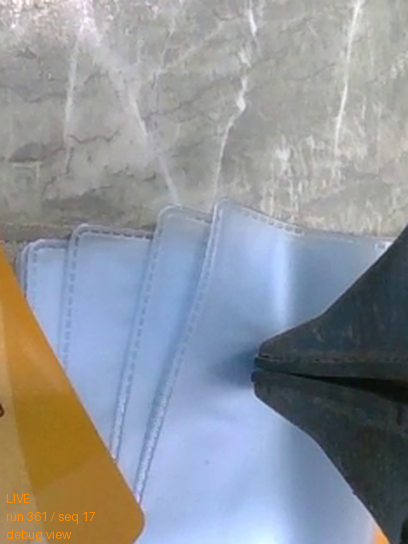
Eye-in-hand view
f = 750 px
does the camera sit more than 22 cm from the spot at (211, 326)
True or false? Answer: false
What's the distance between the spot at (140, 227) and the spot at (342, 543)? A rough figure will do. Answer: ~8 cm
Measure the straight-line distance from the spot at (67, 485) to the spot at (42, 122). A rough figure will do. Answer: ~6 cm
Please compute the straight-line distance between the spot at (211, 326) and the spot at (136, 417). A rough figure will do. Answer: ~2 cm
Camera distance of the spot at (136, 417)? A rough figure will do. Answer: ~14 cm
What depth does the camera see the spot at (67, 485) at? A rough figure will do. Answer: ~12 cm
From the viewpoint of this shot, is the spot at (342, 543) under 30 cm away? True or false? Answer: true
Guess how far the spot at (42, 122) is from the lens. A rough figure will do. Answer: ~14 cm
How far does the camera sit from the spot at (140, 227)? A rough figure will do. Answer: ~15 cm
